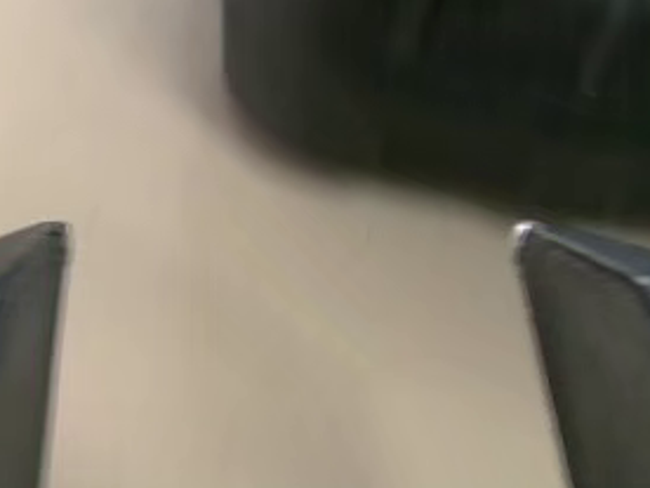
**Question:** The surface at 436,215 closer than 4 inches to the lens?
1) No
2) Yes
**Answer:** 1)

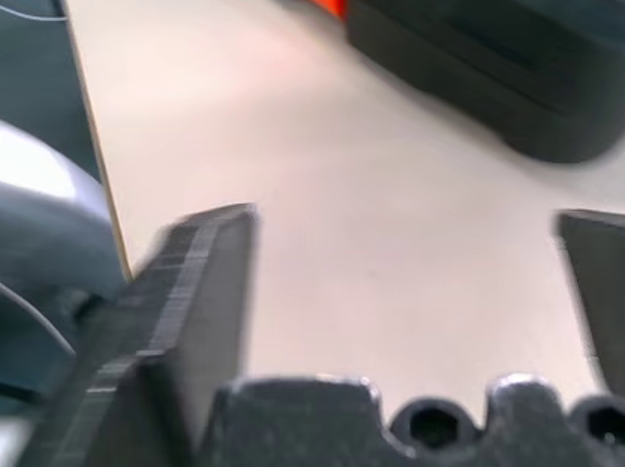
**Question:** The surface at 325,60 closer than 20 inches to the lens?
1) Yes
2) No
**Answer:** 1)

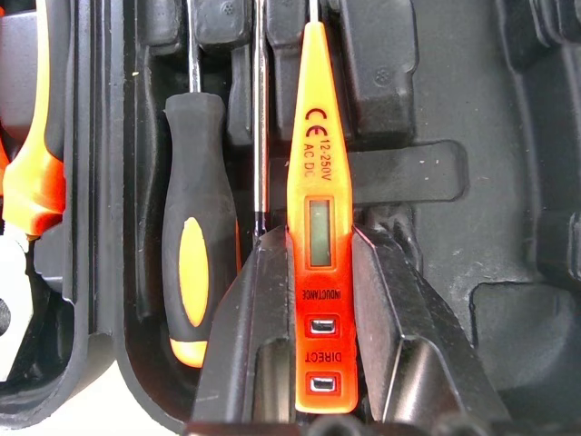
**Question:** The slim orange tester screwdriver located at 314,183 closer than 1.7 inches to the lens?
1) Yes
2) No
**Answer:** 2)

